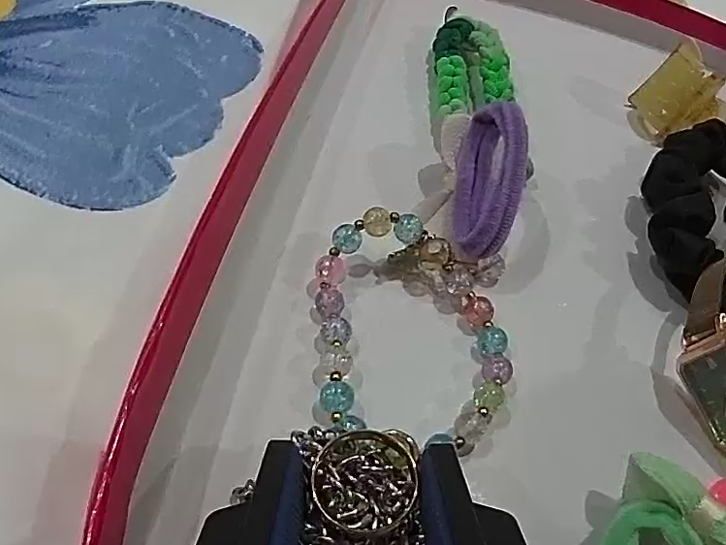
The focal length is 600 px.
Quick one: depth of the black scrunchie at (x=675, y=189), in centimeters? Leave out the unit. 17.6
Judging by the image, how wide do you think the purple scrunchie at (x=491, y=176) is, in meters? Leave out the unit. 0.020
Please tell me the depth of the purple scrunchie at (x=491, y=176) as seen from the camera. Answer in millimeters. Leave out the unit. 168
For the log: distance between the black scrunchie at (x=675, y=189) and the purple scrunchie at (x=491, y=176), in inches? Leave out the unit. 2.6
